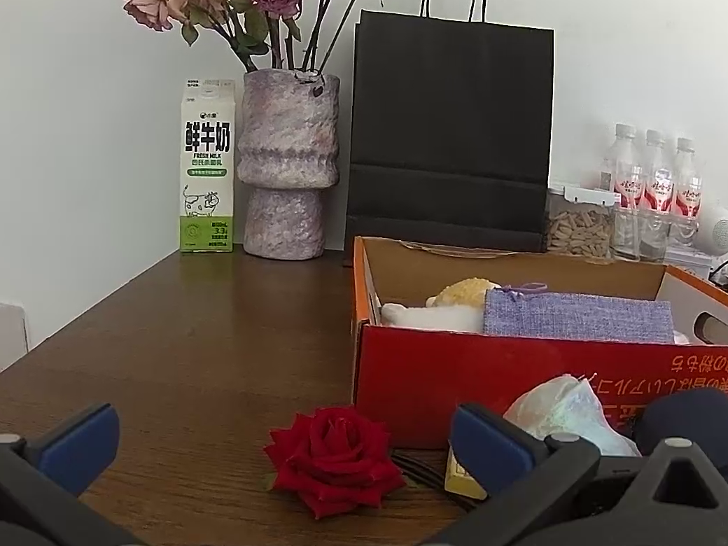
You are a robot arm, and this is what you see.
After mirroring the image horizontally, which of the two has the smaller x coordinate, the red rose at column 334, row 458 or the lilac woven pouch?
the lilac woven pouch
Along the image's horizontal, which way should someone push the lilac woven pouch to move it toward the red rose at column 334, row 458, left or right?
left
